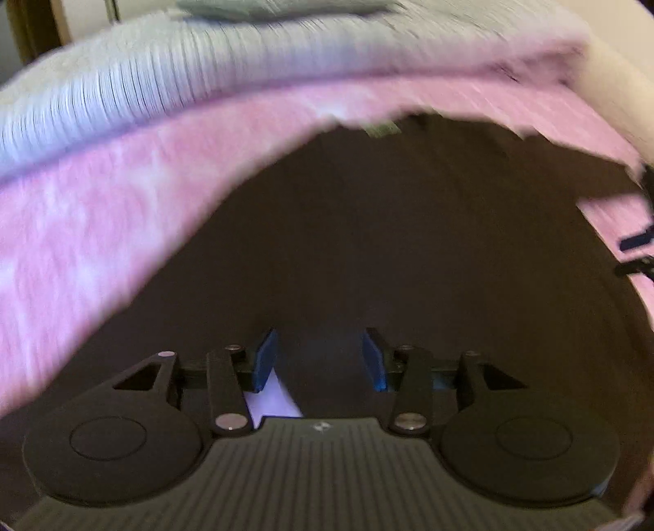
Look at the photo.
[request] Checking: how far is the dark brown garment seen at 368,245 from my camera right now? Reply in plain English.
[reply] The depth is 27.0cm.
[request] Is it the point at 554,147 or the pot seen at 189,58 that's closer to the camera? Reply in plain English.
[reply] I don't see the pot anywhere in the frame.
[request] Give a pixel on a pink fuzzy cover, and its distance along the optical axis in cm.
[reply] 102,184, 32.2cm
